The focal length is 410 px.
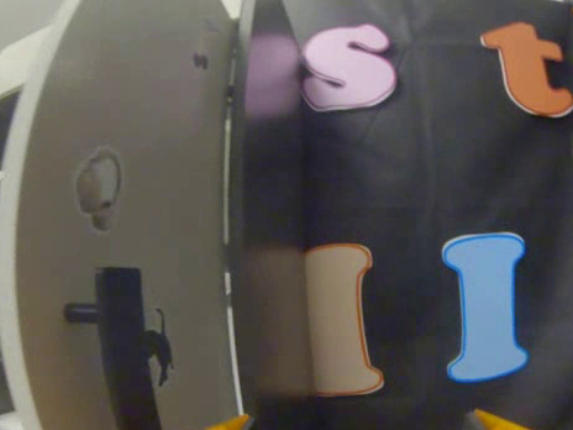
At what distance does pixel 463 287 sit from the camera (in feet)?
2.12

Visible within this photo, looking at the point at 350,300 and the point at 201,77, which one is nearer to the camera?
the point at 201,77

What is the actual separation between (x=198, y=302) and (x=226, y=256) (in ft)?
0.24

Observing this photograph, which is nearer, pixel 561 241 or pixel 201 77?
pixel 201 77

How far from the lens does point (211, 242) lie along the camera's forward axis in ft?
1.19

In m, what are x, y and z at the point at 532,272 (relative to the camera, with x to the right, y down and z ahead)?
(0.451, 0.113, 0.619)

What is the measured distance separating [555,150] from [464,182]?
212 millimetres

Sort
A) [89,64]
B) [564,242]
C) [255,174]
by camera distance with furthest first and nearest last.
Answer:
[564,242], [255,174], [89,64]

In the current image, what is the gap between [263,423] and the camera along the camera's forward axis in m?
0.36

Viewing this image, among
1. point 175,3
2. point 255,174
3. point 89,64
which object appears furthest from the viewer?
point 255,174

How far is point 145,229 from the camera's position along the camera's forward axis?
0.26m

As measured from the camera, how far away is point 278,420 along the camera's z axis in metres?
0.41

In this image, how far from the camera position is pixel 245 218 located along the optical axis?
15.66 inches

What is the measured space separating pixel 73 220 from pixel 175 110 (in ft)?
0.52

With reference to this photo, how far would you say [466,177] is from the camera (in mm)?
670

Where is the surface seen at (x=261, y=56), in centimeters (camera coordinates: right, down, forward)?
(-4.0, -23.0, 47.1)

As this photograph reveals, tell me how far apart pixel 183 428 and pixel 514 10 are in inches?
41.22

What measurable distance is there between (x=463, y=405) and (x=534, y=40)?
0.90 m

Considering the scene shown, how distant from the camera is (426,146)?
69.3 centimetres

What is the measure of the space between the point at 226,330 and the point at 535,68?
31.64 inches

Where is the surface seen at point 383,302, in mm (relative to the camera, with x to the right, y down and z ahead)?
(171, 176, 673)

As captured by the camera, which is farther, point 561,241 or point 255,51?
point 561,241

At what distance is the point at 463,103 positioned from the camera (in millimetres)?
689
